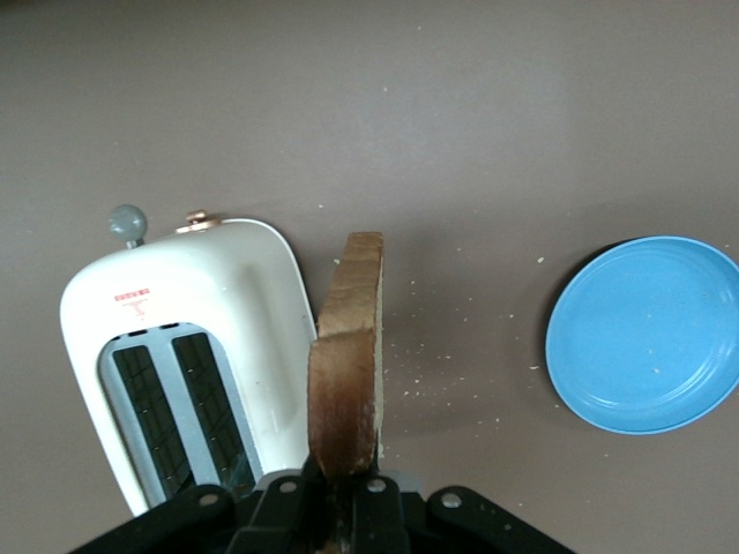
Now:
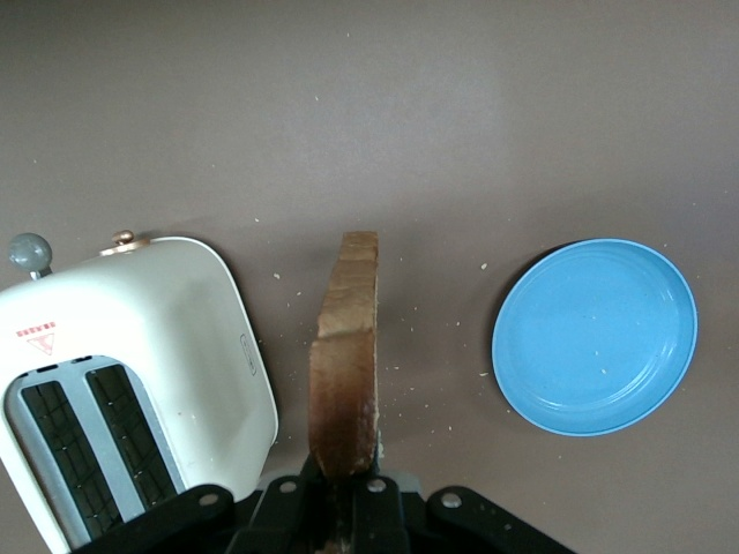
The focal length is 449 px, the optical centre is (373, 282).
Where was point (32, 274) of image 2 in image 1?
[128, 243]
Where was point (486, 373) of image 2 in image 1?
[537, 366]
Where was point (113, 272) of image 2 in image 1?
[199, 246]
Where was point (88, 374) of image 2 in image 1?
[174, 340]
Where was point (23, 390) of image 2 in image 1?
[114, 353]
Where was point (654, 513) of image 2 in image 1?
[702, 519]
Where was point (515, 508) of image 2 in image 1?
[558, 504]
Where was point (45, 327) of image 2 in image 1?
[140, 293]
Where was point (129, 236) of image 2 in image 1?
[203, 215]
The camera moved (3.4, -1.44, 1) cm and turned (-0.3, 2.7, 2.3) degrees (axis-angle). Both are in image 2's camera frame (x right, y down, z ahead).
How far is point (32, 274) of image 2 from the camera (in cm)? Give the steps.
Same point in image 1: (128, 243)
Lens distortion: small
Without the rotation = (128, 243) rotated by (0.3, -2.7, -2.3) degrees = (98, 250)
Shift in x = 98 - 32 = 66 px
Pixels from centre = 98 - 373 = -275 px
Depth = (focal length × move right - pixels from centre × move ahead) / shift = (449 × 3.4 - (-275) × 1) / 66 = (1526.6 - (-275)) / 66 = 1801.6 / 66 = 27.3 cm
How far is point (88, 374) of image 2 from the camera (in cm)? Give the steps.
Same point in image 1: (174, 340)
Lens distortion: small
Without the rotation = (174, 340) rotated by (0.3, -2.7, -2.3) degrees = (151, 347)
Shift in x = 151 - 88 = 63 px
Pixels from centre = 151 - 373 = -222 px
Depth = (focal length × move right - pixels from centre × move ahead) / shift = (449 × 3.4 - (-222) × 1) / 63 = (1526.6 - (-222)) / 63 = 1748.6 / 63 = 27.8 cm
